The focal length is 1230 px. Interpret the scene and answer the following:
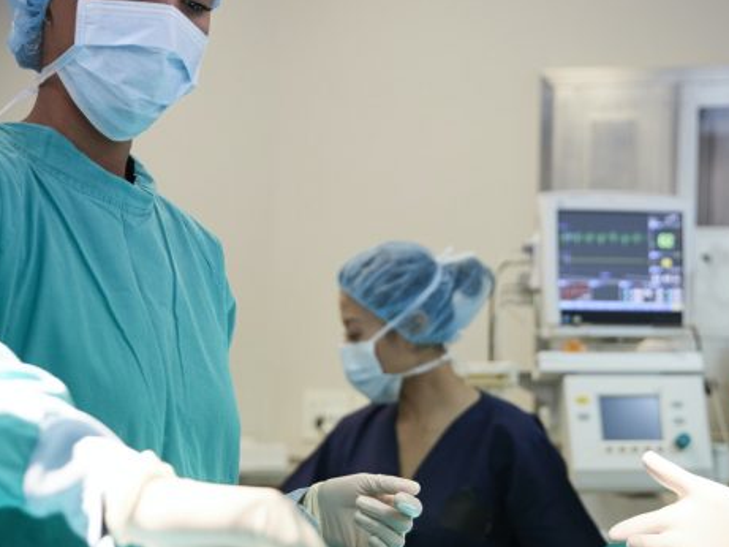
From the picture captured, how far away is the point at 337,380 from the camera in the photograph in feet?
15.7

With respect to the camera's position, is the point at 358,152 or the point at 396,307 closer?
the point at 396,307

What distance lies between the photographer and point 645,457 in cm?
147

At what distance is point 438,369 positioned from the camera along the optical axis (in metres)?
2.98

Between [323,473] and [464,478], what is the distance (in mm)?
413

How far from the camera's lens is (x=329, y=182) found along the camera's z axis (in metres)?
4.88

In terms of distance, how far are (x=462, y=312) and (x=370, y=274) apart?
0.26 m

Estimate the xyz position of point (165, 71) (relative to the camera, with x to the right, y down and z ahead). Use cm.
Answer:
(-24, -24, 149)

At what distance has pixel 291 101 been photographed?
4.96m

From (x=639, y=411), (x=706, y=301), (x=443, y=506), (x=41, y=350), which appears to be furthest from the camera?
(x=706, y=301)

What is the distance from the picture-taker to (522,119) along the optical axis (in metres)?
4.69

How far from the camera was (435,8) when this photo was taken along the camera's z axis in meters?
4.81

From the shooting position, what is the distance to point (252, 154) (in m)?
4.74

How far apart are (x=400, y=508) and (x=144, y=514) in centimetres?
58

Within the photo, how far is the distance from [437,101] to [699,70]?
1.00 meters

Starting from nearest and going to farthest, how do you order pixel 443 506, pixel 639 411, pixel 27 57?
pixel 27 57 < pixel 443 506 < pixel 639 411

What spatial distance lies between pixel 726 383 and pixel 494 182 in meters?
1.16

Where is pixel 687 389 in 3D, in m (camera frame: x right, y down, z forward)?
(0.93, 0.33, 3.46)

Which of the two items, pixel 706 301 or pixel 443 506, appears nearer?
pixel 443 506

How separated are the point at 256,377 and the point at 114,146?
10.5 feet

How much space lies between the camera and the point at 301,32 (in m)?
4.96

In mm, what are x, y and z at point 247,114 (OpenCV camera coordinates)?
(-440, -600, 4699)

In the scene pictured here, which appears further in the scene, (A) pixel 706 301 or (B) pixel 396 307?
(A) pixel 706 301
